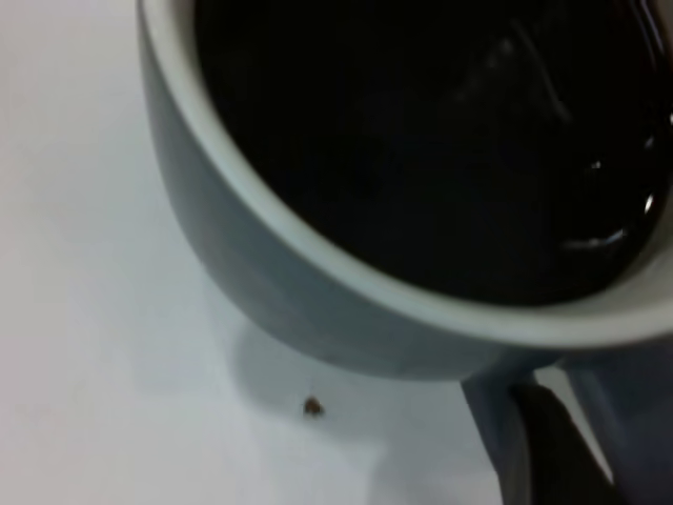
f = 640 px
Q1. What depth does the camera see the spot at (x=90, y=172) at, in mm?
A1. 157

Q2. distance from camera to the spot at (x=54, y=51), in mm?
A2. 160

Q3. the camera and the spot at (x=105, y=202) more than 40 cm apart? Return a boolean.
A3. false

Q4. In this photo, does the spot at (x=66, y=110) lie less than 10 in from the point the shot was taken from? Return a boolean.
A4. true

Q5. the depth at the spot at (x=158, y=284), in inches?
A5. 6.0

